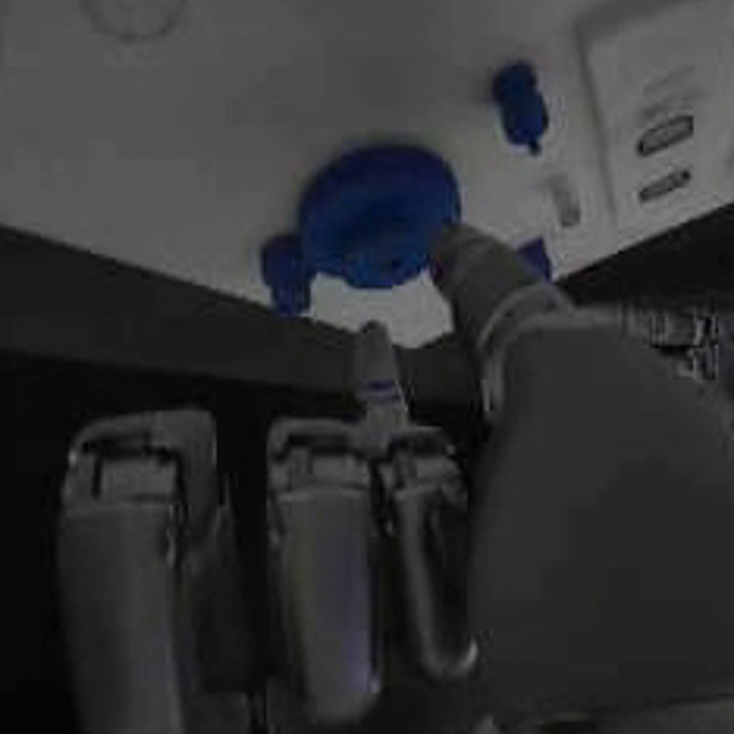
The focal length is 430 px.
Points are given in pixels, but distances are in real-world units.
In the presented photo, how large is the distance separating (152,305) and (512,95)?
171mm

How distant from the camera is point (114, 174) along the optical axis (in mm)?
115

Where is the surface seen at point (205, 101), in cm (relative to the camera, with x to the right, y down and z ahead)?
(-4.5, -5.5, 10.4)

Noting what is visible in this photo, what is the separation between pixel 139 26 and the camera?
0.262 feet

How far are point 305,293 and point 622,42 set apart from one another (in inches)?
5.06

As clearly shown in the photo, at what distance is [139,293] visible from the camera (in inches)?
7.15

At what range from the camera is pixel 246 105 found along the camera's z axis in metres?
0.108

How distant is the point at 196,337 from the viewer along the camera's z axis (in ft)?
0.772

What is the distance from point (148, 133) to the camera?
0.107 m

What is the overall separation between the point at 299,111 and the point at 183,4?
0.138 feet

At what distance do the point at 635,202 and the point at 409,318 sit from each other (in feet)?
0.478

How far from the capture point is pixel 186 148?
116mm

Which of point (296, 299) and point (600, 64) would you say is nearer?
point (600, 64)

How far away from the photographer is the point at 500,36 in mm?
97

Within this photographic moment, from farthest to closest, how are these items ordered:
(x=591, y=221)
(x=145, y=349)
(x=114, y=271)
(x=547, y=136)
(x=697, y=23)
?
(x=145, y=349) > (x=591, y=221) > (x=114, y=271) > (x=547, y=136) > (x=697, y=23)

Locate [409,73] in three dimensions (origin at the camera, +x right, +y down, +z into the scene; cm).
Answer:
(0.9, -6.5, 10.8)

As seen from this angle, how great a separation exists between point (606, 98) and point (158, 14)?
126 millimetres

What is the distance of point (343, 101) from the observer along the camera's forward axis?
0.114 metres

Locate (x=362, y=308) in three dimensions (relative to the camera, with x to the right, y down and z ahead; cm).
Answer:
(-0.3, -2.6, 24.3)

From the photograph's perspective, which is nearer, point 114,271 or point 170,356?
point 114,271

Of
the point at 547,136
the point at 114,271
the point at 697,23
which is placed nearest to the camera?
the point at 697,23

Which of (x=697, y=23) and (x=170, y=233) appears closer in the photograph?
(x=697, y=23)
